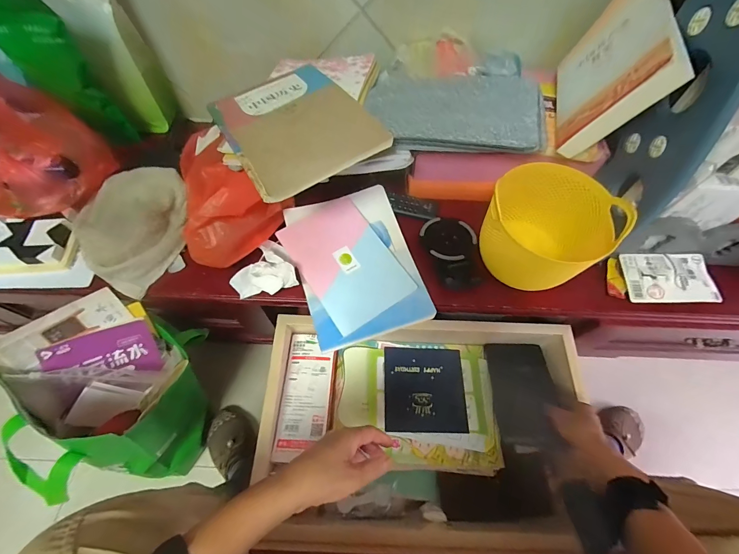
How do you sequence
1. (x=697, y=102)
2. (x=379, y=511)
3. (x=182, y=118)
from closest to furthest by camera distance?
(x=697, y=102) → (x=379, y=511) → (x=182, y=118)

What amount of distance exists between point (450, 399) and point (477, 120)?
1.529 feet

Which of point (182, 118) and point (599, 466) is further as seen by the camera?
point (182, 118)

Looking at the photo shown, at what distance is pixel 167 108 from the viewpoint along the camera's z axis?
689 mm

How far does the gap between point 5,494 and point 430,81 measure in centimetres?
139.4

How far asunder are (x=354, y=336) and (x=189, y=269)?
0.284 m

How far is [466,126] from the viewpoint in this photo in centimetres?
46.8

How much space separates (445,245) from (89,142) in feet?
2.102

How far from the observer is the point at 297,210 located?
0.583 m

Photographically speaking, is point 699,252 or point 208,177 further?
point 699,252

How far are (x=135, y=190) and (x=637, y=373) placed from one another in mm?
1144

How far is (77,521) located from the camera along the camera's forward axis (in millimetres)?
297

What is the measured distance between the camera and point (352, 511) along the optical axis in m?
0.518

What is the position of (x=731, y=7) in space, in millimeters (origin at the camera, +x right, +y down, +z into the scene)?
(384, -286, 355)

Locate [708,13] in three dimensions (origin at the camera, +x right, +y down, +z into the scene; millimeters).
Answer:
(383, -298, 379)

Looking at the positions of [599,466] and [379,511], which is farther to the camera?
[379,511]

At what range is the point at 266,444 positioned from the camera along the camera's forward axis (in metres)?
0.508

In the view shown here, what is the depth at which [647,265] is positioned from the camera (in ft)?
1.784

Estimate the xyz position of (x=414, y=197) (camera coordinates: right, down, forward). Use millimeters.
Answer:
(82, -143, 603)

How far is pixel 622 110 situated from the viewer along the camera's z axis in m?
0.417

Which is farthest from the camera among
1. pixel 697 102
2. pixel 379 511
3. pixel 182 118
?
pixel 182 118

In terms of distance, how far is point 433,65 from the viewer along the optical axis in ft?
1.785

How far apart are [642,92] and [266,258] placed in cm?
53.4
